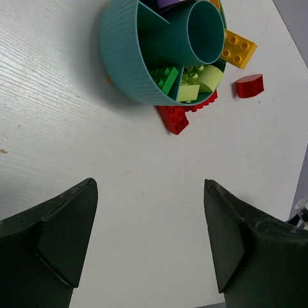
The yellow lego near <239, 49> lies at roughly 30 centimeters from the camera.
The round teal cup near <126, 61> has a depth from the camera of 26 centimeters.
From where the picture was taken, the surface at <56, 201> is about 10 centimeters away.
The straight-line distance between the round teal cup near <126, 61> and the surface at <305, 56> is 67 centimeters.
